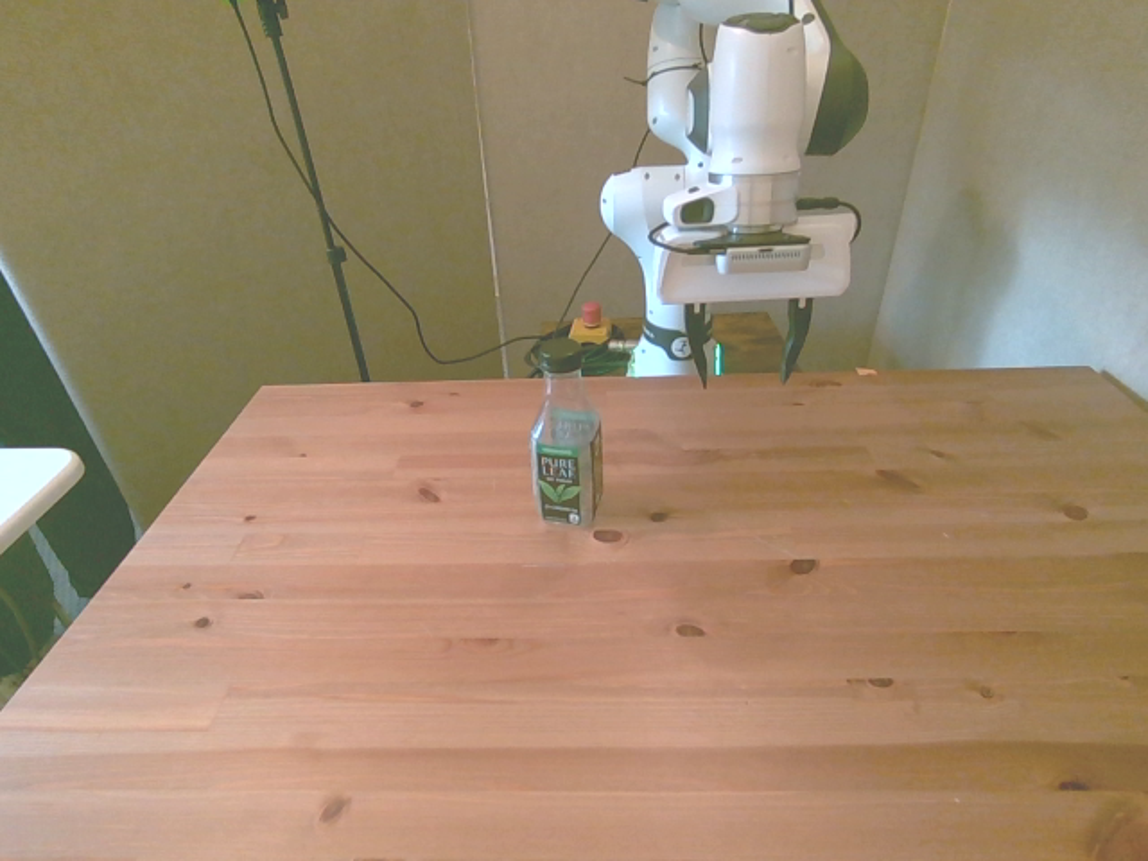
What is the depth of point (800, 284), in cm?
70.7
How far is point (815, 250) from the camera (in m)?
0.695
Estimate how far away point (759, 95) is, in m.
0.612
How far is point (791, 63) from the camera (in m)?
0.605
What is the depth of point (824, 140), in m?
0.713
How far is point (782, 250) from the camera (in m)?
0.696
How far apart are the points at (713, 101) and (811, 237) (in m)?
0.159
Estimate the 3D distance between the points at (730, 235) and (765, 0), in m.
0.306
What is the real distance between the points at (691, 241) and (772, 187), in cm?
8.7
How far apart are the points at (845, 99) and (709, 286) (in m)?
0.218
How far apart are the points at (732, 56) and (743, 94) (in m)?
0.033
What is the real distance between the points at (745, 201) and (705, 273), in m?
0.081
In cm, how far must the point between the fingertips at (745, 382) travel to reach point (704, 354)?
6.2
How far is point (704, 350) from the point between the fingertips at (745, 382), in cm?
6.5
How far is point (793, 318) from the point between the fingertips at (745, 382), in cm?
8.7
